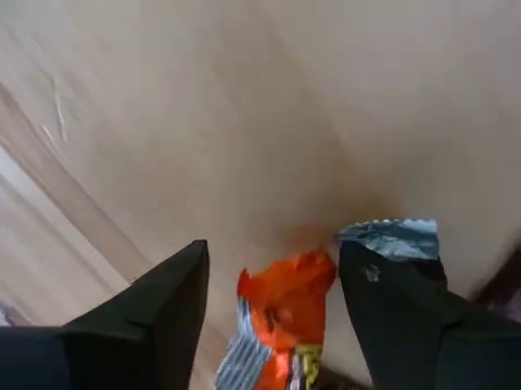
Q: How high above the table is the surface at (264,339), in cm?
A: approximately 2.5 cm
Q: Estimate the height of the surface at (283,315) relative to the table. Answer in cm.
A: approximately 2.3 cm
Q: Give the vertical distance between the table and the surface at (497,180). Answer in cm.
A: approximately 0.0 cm
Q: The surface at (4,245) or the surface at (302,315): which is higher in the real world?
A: the surface at (302,315)
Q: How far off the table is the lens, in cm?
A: approximately 10.5 cm
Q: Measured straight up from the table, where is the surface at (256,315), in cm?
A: approximately 2.3 cm
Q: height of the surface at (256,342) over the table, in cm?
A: approximately 2.4 cm
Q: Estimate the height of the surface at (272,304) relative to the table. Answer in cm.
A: approximately 2.3 cm
